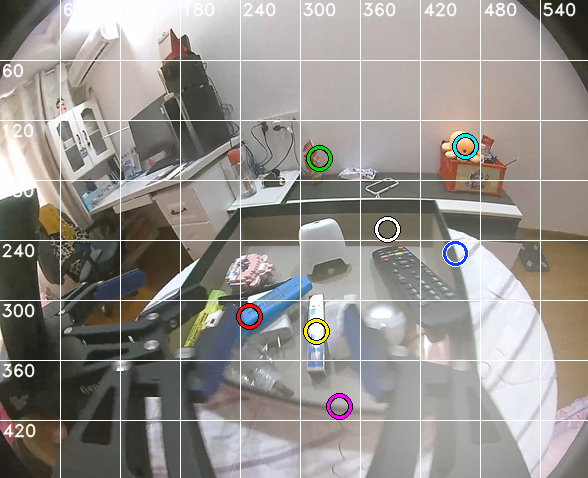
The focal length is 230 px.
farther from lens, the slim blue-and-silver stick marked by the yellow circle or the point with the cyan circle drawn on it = the point with the cyan circle drawn on it
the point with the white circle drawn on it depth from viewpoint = 27.1 centimetres
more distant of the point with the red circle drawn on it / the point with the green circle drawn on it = the point with the green circle drawn on it
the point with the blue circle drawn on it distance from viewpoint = 16.7 centimetres
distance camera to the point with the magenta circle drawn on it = 11.1 centimetres
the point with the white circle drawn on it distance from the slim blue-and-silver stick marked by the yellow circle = 16.3 centimetres
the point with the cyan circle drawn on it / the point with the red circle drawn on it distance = 105.5 centimetres
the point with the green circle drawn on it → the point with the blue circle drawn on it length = 113.9 centimetres
